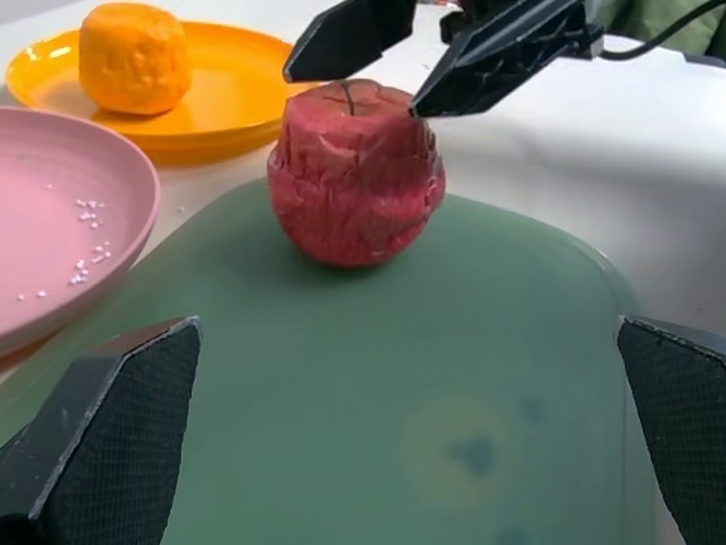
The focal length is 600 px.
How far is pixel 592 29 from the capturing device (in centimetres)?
22.2

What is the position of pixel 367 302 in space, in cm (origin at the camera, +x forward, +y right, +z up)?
(24.7, 0.2, -1.3)

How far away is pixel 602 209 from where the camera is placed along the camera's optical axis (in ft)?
1.08

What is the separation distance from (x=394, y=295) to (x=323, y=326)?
3.6cm

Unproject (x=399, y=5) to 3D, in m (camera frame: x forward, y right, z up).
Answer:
(0.267, 0.016, 0.119)

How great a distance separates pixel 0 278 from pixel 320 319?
0.13 meters

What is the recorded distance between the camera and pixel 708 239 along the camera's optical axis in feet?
1.02

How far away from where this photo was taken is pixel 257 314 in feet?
0.78

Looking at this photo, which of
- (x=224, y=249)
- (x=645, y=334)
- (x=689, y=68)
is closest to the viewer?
(x=645, y=334)

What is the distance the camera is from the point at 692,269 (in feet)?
0.95

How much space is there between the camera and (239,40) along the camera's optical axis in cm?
46.6

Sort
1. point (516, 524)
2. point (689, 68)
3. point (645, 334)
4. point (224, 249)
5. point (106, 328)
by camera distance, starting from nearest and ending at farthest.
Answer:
point (645, 334)
point (516, 524)
point (106, 328)
point (224, 249)
point (689, 68)

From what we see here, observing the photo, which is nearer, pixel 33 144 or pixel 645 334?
pixel 645 334

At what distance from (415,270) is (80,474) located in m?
0.21

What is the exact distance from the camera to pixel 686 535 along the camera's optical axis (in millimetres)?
82

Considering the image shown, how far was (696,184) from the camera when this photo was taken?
365mm

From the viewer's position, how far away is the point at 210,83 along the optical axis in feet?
1.40

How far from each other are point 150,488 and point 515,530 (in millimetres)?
127

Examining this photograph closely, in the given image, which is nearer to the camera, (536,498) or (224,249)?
(536,498)

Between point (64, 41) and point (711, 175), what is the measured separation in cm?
45.3

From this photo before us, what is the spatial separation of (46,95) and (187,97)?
0.297 ft

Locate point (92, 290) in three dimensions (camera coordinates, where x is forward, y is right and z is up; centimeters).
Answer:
(22.4, -10.3, -0.7)

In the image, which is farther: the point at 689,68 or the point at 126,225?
the point at 689,68
